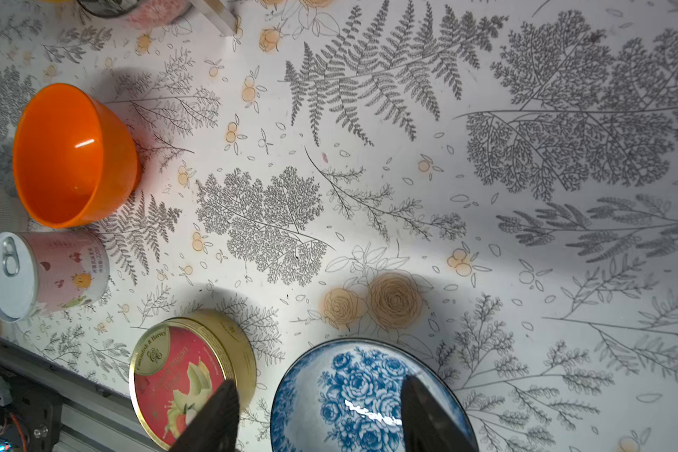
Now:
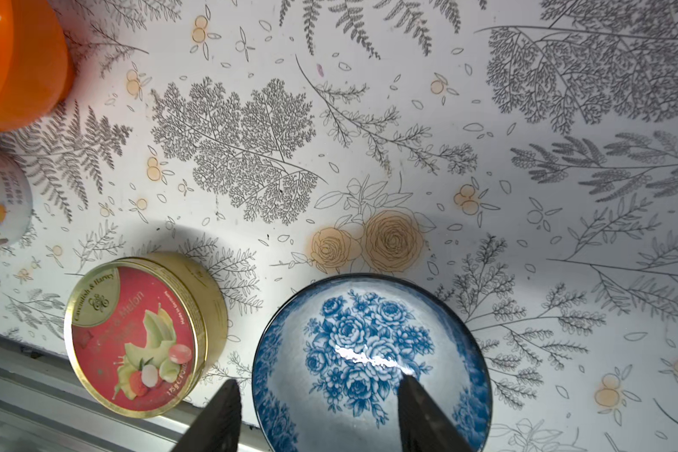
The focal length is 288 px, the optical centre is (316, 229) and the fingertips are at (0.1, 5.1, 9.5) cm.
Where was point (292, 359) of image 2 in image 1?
[308, 409]
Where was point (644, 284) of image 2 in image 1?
[650, 344]
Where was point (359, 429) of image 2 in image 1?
out of view
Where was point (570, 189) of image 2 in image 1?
[558, 251]
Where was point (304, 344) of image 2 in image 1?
[319, 395]
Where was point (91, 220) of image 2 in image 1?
[150, 283]
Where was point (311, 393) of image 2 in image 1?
[326, 442]
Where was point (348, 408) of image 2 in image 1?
out of view
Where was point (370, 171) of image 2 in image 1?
[371, 239]
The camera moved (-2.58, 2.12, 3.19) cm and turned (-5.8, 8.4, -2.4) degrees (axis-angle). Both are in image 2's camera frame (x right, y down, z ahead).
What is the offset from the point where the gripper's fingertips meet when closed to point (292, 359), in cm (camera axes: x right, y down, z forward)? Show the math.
Same point in image 1: (308, 409)
Lens distortion: small
Without the rotation = (308, 409) rotated by (5.8, -8.4, 2.4) degrees = (260, 372)
Parallax in x = 260 - 292 = -32 px
Pixels from centre = 260 - 316 = -56 px
Depth = (focal length * move right - pixels from centre * move ahead) / parallax = (288 * (-2.58) - (-56) * 3.19) / (-32) = (-743.04 - (-178.64)) / (-32) = -564.4 / (-32) = 17.6 cm
Right of the camera ≈ -1.5 cm
Down from the camera ≈ 7.4 cm
From the fingertips = (right, down, depth) - fingertips = (-1.5, 7.4, 17.6) - (0.1, 5.1, 9.5) = (-1.6, 2.3, 8.1) cm
Between the fingers? no
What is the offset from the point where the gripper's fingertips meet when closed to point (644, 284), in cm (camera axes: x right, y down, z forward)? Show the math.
Same point in image 1: (650, 344)
Lens distortion: small
Without the rotation = (650, 344) rotated by (5.8, -8.4, 2.4) degrees = (553, 309)
Parallax in x = 553 - 644 = -91 px
Pixels from centre = 553 - 316 = 237 px
Depth = (focal length * move right - pixels from centre * move ahead) / parallax = (288 * (-2.58) - 237 * 3.19) / (-91) = (-743.04 - 756.03) / (-91) = -1499.07 / (-91) = 16.5 cm
Right of the camera ≈ 18.8 cm
Down from the camera ≈ 3.0 cm
From the fingertips = (right, down, depth) - fingertips = (18.8, 3.0, 16.5) - (0.1, 5.1, 9.5) = (18.7, -2.1, 7.0) cm
Between the fingers? no
